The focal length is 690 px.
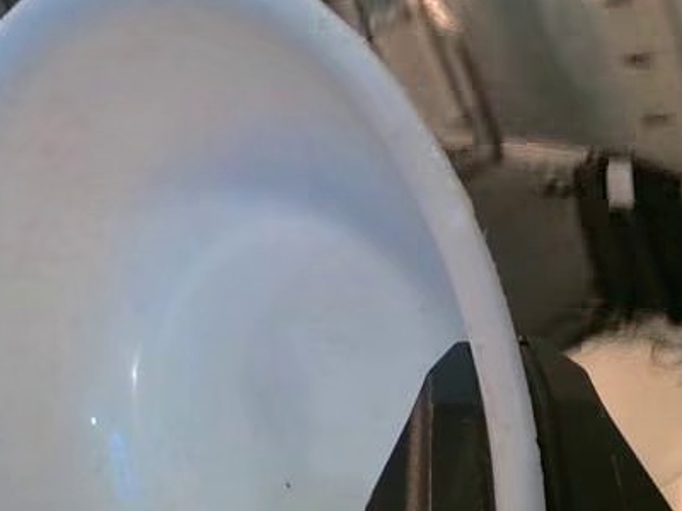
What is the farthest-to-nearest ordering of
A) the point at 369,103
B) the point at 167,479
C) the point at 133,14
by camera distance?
the point at 167,479
the point at 133,14
the point at 369,103

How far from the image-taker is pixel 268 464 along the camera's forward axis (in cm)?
13.8

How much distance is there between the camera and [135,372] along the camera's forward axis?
0.156 metres

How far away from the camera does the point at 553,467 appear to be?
67 mm

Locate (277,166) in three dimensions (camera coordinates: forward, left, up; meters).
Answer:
(0.128, 0.011, 0.016)

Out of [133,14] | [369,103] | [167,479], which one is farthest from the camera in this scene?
[167,479]

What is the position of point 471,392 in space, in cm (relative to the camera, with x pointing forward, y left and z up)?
(7.5, -1.4, -1.5)

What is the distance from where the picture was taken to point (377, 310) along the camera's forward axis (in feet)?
0.386

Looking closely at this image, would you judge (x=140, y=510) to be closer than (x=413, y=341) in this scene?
No

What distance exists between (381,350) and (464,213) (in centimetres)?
5.2

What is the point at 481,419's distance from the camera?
0.234 feet

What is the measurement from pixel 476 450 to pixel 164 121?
9.4 cm

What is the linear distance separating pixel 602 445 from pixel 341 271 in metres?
0.063

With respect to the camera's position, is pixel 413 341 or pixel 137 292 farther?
pixel 137 292

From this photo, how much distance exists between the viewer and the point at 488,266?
0.234 ft

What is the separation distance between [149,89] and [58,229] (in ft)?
0.140

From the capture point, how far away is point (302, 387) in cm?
13.1

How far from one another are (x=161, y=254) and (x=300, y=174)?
0.044 meters

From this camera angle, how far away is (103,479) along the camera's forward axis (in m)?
0.155

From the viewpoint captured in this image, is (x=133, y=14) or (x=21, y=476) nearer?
(x=133, y=14)

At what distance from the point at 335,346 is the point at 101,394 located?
2.45 inches

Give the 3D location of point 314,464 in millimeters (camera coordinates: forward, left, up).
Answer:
(130, 5, -39)

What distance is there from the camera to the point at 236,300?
0.471 feet
